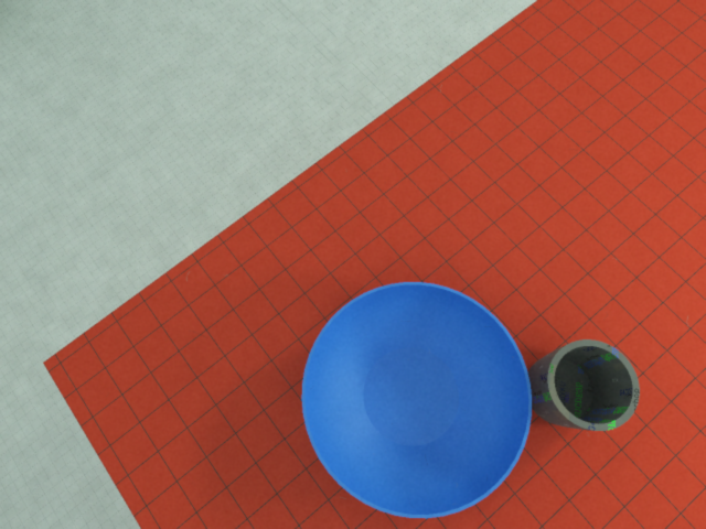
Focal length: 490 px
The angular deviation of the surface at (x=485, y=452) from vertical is 42 deg.
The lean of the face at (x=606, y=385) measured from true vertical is 3 deg.
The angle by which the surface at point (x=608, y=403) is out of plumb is 2 deg.
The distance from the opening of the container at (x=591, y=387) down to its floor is 0.065 m.
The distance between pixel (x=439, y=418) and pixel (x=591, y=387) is 0.134 m.
